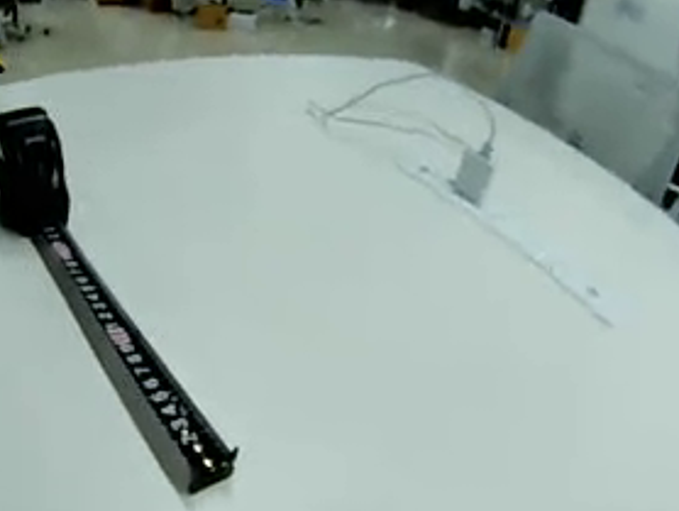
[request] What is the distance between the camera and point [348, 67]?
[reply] 81.7 cm.
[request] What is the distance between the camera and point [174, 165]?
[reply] 42.6 cm.
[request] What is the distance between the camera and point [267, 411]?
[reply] 24.8 cm.
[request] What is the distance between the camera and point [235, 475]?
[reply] 21.4 cm.
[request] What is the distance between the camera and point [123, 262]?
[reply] 30.9 cm.
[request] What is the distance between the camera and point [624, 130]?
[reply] 98.9 cm.
